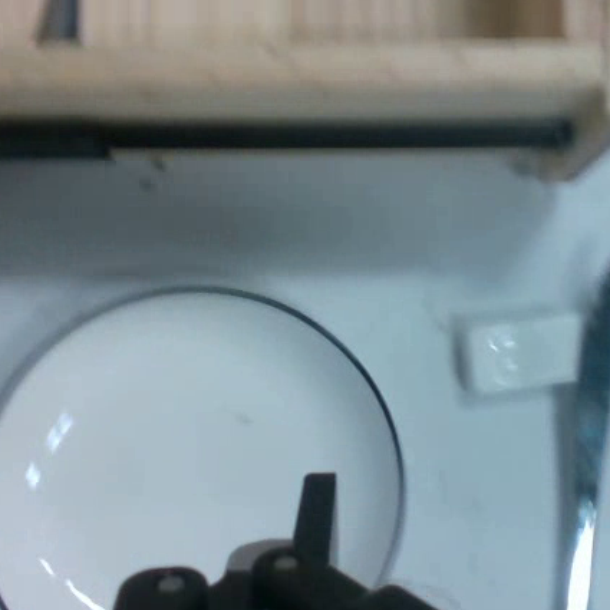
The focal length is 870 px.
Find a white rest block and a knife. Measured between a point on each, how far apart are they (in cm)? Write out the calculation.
White rest block: at (510, 355), depth ≈ 37.8 cm
Knife: at (592, 405), depth ≈ 38.7 cm
Offset across the image ≈ 4.4 cm
Depth offset = 38.7 − 37.8 = 0.9 cm
Straight-line distance = √(offset across the image² + depth offset²) = √(4.4² + 0.9²) = 4.5 cm
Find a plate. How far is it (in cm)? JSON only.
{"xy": [158, 438], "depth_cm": 38.3}
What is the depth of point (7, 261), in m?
0.392
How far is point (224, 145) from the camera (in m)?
0.362
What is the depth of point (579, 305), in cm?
39.7
